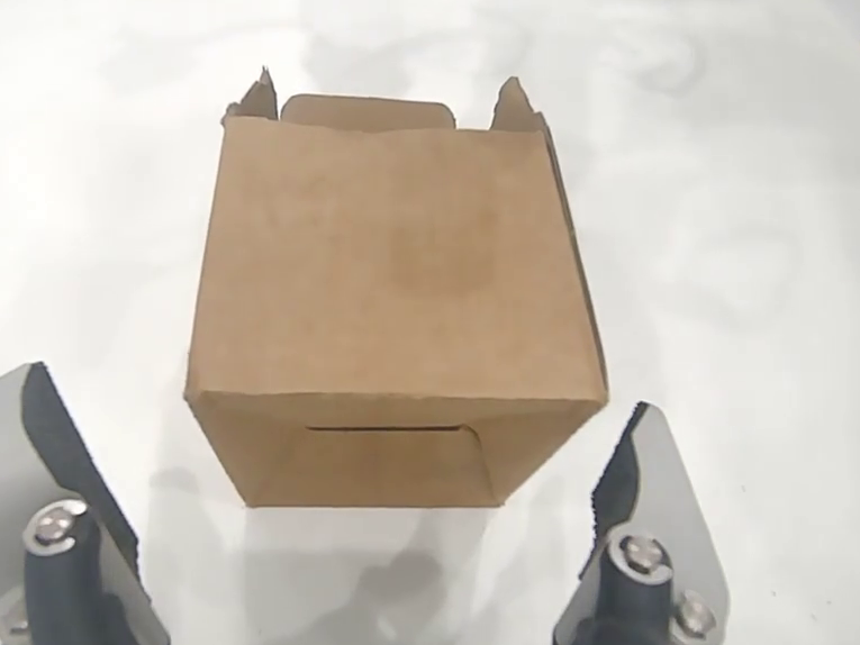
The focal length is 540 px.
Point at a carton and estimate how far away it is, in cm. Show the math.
Position in the image: (392, 306)
Edges: (198, 291), (588, 293)
Apparent size = √((588 - 198)² + (293 - 291)²) = 390 px
Real size ≈ 7.8 cm
Distance from the camera = focal length × real size / apparent size = 540 × 7.8 / 390 = 10.8 cm
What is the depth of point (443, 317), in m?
0.103
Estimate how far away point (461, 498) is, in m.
0.160
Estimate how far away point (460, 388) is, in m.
0.096
